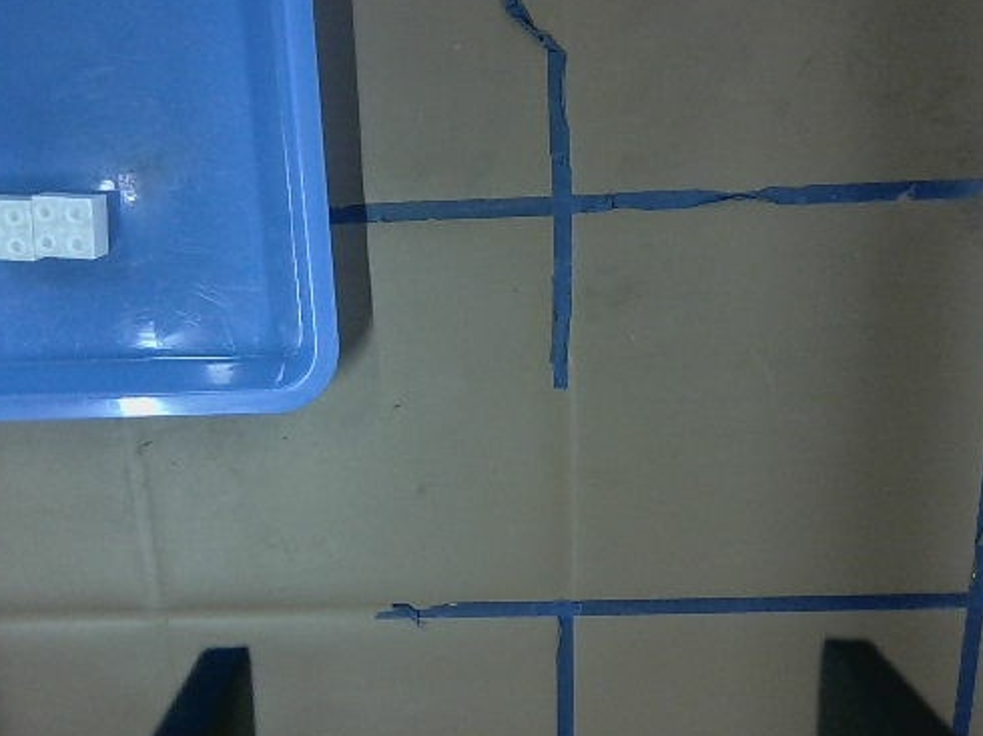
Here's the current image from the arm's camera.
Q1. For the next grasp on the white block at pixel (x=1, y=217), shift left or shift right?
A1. Left!

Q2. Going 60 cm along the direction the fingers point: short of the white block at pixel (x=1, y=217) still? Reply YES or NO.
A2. NO

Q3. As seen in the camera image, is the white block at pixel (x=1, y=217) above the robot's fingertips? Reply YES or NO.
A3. YES

